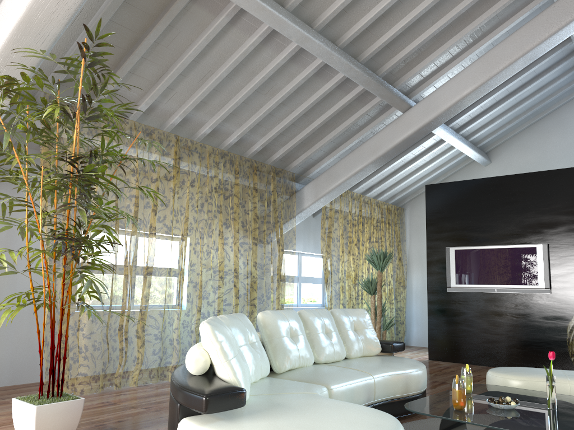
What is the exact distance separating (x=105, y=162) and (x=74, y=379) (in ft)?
22.2

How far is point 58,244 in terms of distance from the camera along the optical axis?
3.06m

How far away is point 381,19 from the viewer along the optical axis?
16.5 feet

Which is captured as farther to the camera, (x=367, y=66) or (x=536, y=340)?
(x=536, y=340)

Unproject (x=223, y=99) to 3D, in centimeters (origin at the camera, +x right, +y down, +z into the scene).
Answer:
(-68, -123, 529)

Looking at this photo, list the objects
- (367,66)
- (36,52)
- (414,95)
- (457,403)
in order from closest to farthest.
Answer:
(457,403), (36,52), (367,66), (414,95)

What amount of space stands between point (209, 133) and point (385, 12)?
7.54 feet

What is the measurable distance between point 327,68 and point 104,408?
3937 mm

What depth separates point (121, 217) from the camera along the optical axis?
9.76 metres

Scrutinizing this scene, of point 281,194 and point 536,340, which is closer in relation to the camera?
point 536,340

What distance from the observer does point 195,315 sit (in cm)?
969

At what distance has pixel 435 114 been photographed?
19.5ft

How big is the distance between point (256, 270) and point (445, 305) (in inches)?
261

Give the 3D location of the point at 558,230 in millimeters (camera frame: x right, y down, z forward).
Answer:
(3486, 205, 6394)

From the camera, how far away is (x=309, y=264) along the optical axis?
877 centimetres

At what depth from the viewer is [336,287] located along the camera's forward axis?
43.9 ft

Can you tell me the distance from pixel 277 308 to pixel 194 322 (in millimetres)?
5229

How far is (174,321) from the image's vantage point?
28.3 ft

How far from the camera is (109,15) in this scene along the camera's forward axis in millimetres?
3890

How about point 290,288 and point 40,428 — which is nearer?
point 40,428

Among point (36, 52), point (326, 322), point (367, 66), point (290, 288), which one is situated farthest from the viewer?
point (290, 288)

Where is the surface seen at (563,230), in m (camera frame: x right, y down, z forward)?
(3.53, 0.20, 6.36)

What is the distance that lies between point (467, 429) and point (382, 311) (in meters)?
3.11
